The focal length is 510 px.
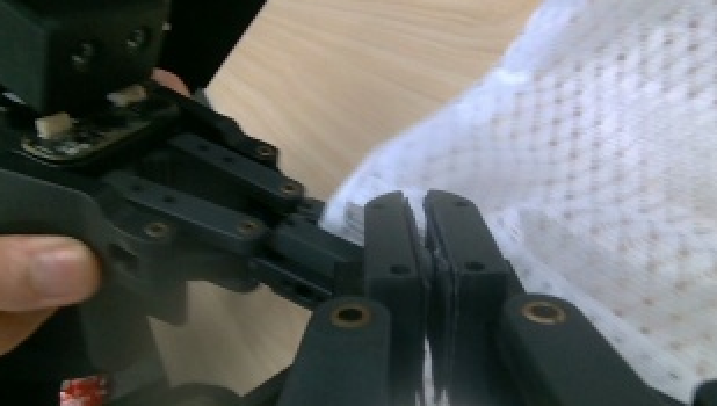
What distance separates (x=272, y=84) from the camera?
0.326 m

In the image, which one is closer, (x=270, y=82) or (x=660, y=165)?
(x=660, y=165)

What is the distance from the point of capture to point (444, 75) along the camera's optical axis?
0.724ft

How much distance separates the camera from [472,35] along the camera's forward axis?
0.219 m

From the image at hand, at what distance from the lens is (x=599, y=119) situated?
0.147 metres

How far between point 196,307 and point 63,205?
170mm

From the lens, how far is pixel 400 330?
7.6 centimetres

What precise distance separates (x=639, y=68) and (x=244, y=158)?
11.7 cm

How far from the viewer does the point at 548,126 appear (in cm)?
15.4

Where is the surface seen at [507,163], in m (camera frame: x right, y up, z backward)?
(0.045, 0.012, -0.151)

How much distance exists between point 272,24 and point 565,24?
0.257 m

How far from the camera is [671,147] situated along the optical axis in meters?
0.134

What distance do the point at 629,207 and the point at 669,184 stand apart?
0.45 inches

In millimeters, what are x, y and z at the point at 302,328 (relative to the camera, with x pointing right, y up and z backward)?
(-24, -54, -216)

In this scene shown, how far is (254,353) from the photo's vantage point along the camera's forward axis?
0.755 feet

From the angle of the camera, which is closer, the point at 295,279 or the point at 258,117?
the point at 295,279

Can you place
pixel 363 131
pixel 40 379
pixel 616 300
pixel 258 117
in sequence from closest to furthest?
pixel 616 300 < pixel 363 131 < pixel 258 117 < pixel 40 379

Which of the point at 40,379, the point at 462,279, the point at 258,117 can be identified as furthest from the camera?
the point at 40,379

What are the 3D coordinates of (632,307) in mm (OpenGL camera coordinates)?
(69, -26, -124)

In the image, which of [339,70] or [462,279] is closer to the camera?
[462,279]

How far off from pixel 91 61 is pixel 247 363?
0.148m

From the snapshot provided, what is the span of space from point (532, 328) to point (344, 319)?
0.081 feet

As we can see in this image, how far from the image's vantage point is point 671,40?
0.138 meters
